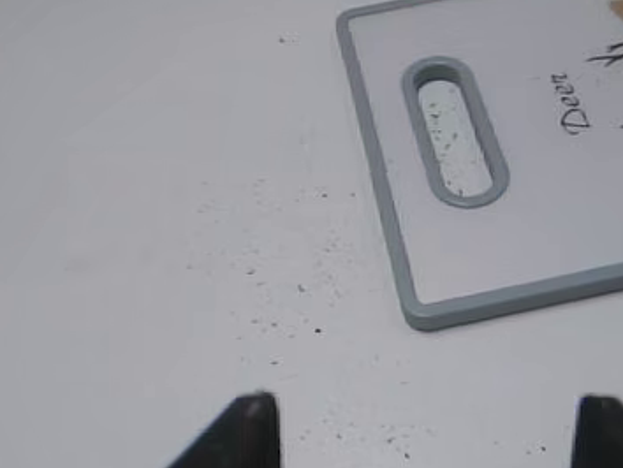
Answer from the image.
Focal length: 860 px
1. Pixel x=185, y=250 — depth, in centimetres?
42.8cm
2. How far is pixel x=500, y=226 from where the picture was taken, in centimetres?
39.9cm
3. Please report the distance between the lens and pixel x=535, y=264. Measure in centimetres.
38.3cm
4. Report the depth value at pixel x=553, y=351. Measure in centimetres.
36.2cm
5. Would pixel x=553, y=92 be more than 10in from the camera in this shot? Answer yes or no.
Yes
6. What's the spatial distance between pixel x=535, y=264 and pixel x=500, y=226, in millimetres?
27mm
